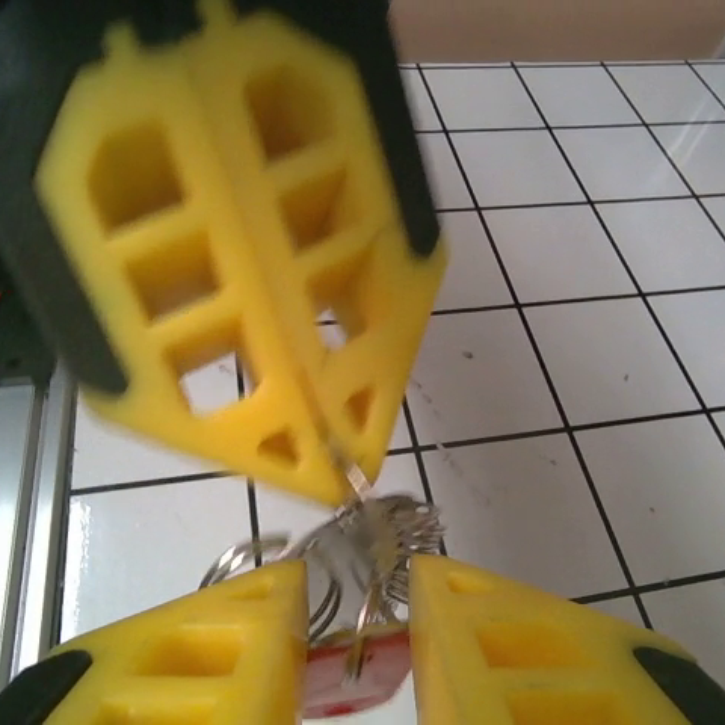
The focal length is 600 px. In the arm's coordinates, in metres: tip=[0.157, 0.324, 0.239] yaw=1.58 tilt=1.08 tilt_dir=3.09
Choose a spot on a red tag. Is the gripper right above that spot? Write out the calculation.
Red tag: pixel (334, 695)
Going straight down, the gripper lands at: (352, 602)
Gap right in the picture ≈ -0.002 m
Gap up in the picture ≈ -0.013 m
Picture right, in the arm's axes = (cos(yaw), sin(yaw)) = (cos(1.58), sin(1.58)) = (-0.009, 1.000)
Picture up, in the arm's axes = (-sin(yaw), cos(yaw)) = (-1.000, -0.009)
Move = gap right × picture right + gap up × picture up = -0.002 × (-0.009, 1.000) + (-0.013) × (-1.000, -0.009) = (0.013, -0.002) m
Goal = tip + move = (0.157, 0.324) + (0.013, -0.002) = (0.170, 0.322) m
Distance to move = √(0.013² + (-0.002)²) = 0.013 m
Lined up (within 0.02 m)? 0.013 < 0.02, so yes
